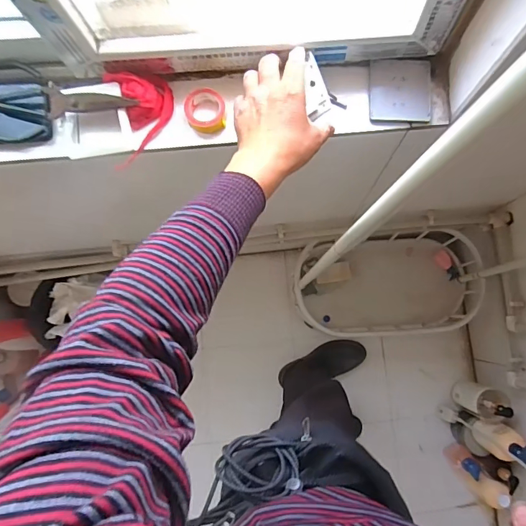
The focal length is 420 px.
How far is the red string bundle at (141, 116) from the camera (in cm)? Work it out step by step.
Opposite edges: (121, 71), (121, 167)
Actual size ≈ 12.7 cm
Size in pixels = 167 - 71 = 96 px
Depth = focal length * actual size / size in pixels = 420 * 12.7 / 96 = 55.6 cm
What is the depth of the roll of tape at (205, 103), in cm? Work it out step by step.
Opposite edges: (205, 87), (205, 134)
Actual size ≈ 6.4 cm
Size in pixels = 134 - 87 = 47 px
Depth = focal length * actual size / size in pixels = 420 * 6.4 / 47 = 57.2 cm
